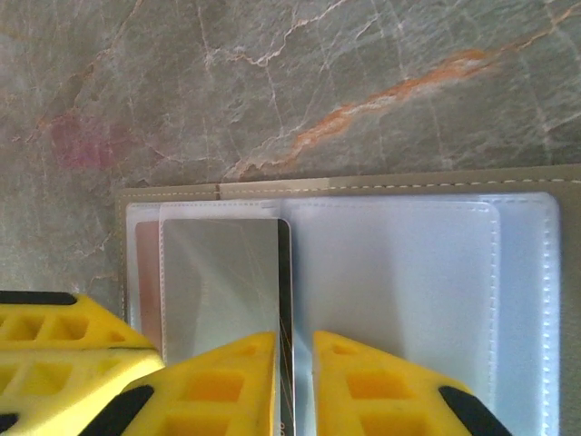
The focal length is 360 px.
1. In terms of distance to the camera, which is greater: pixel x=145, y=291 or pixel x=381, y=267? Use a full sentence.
Of pixel x=145, y=291 and pixel x=381, y=267, the more remote from the camera is pixel x=145, y=291.
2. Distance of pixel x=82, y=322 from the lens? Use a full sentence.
From the lens, pixel x=82, y=322 is about 12 centimetres away.
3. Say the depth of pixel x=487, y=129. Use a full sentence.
Seen from the camera, pixel x=487, y=129 lies at a depth of 7 centimetres.
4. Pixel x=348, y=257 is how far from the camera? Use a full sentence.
Relative to the camera, pixel x=348, y=257 sits at a depth of 9 centimetres.
